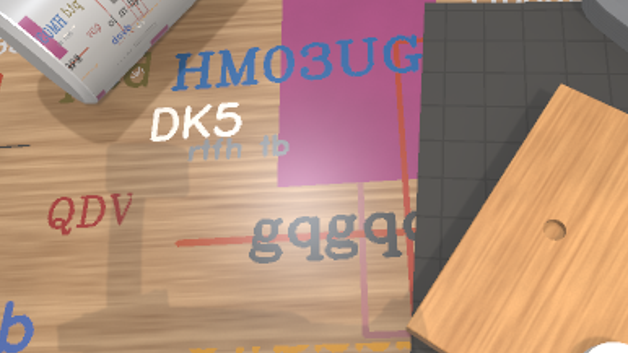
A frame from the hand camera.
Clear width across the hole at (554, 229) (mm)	10
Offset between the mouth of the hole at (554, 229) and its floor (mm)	4
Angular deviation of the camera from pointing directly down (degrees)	27
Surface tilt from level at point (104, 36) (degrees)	74
